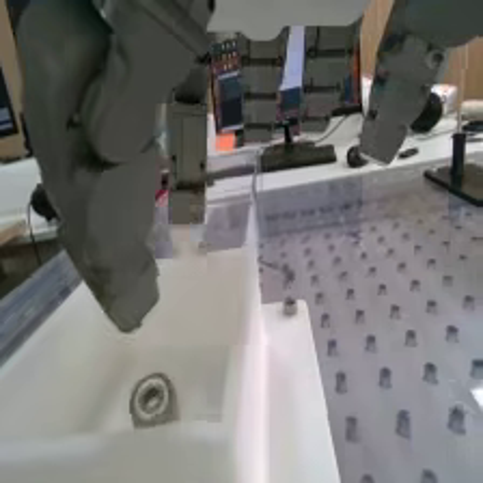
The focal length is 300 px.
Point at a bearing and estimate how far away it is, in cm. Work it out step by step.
Pixel: (154, 399)
Opposite edges: (130, 399), (175, 399)
Span in the image = 175 − 130 = 45 px
Real span ≈ 2.5 cm
Distance from the camera = focal length × real span / span in the image = 300 × 2.5 / 45 = 16.7 cm
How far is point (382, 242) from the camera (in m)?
0.293
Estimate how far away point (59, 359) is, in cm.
15.4
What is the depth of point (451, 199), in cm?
34.4
